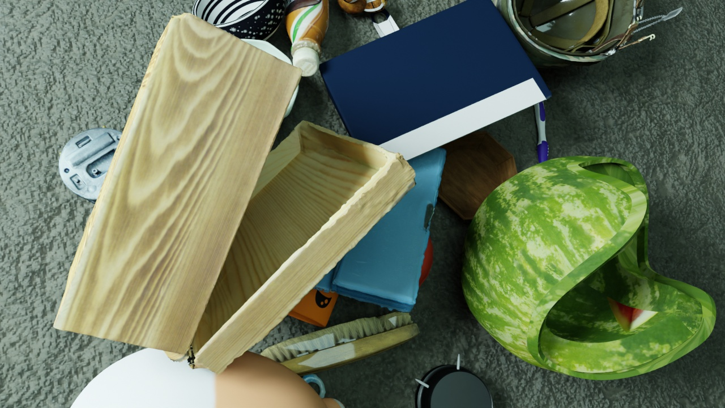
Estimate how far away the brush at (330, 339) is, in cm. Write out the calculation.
Edge pixels: (269, 358), (410, 315)
Physical size across the line of sight: about 17.4 cm
Apparent size = sqrt((410 - 269)^2 + (358 - 315)^2) = 147 px
Focal length: about 520 px
Distance = focal length * physical size / apparent size = 520 * 17.4 / 147 = 61.6 cm
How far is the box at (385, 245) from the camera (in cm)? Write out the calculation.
Edge pixels: (436, 148), (391, 310)
Physical size across the line of sight: about 19.5 cm
Apparent size = sqrt((436 - 391)^2 + (310 - 148)^2) = 168 px
Distance = focal length * physical size / apparent size = 520 * 19.5 / 168 = 60.4 cm
